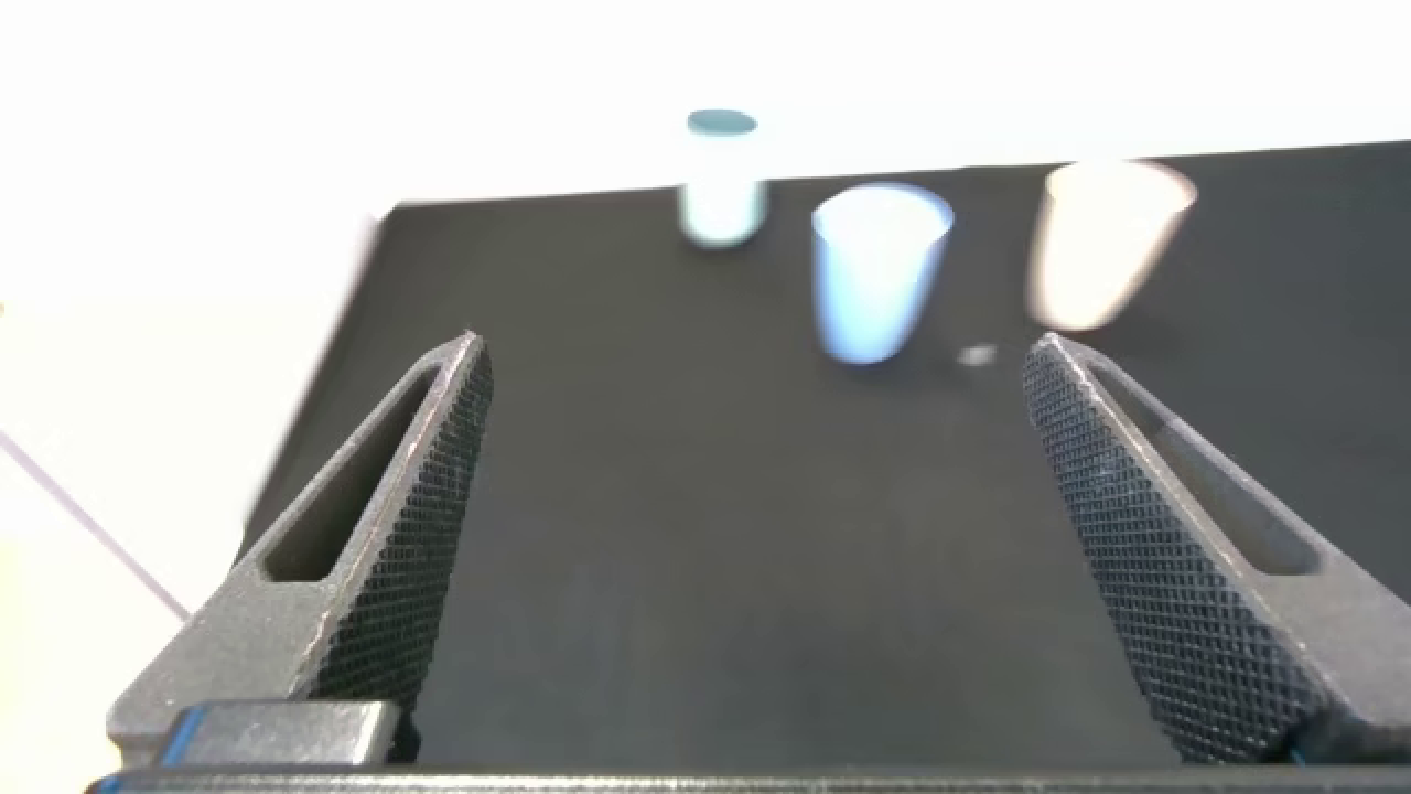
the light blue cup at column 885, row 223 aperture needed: 7.7 cm
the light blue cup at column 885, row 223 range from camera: 47.6 cm
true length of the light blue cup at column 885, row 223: 12.0 cm
